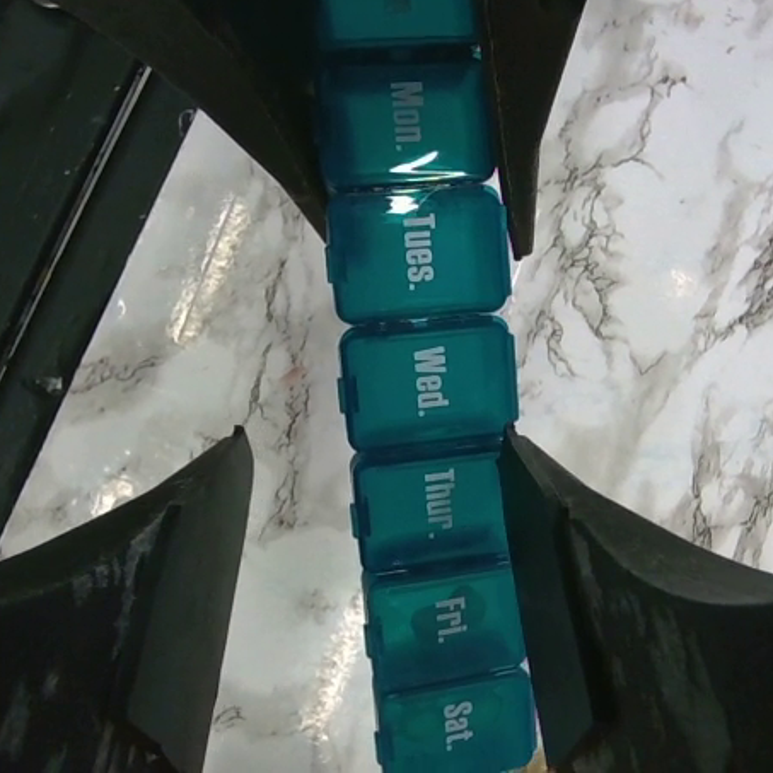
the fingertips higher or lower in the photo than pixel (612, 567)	higher
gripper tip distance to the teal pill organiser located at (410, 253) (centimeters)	4.5
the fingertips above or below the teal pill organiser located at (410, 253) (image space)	below
